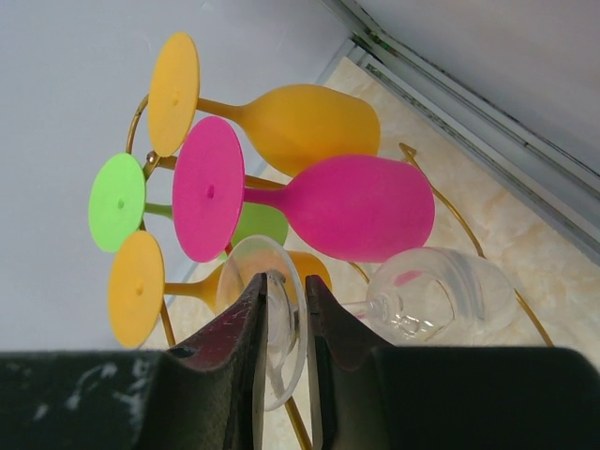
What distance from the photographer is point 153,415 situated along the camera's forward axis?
1.22 inches

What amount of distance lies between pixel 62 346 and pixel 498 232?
0.91m

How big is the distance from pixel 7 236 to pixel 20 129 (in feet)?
0.65

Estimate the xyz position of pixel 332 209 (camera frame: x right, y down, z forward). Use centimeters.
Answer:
(2.0, -1.1, 22.4)

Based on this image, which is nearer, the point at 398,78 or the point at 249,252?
the point at 249,252

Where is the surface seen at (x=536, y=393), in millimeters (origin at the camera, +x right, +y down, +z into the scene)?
(21, 14, 32)

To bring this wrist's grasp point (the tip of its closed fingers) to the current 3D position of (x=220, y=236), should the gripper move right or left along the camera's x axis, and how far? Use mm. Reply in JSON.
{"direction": "left", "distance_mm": 33}

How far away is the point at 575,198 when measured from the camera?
1.284 ft

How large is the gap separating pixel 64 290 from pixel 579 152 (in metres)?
0.84

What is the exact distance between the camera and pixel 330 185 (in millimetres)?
228

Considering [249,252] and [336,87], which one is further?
[336,87]

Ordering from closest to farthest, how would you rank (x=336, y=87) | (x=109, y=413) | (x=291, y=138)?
(x=109, y=413)
(x=291, y=138)
(x=336, y=87)

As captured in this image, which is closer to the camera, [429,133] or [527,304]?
[527,304]

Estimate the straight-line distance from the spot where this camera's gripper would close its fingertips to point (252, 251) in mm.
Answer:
27

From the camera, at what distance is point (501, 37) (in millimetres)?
268

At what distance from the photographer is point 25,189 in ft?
1.74

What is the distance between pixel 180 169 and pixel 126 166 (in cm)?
8.9

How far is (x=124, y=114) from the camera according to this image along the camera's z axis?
520mm

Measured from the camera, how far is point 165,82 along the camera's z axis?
233 millimetres

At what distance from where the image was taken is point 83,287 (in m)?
0.73

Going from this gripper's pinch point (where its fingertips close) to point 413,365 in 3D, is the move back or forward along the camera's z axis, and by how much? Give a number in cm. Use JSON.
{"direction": "back", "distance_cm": 11.6}

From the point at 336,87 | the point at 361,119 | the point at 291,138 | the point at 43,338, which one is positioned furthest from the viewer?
the point at 43,338

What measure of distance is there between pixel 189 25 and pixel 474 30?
1.172 ft

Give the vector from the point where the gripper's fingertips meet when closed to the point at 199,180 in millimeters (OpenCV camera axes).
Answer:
(-49, -45, 43)

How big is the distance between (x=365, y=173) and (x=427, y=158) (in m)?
0.27

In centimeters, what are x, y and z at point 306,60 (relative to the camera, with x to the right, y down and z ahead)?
(1.0, -27.4, 59.7)

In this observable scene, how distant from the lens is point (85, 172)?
0.55m
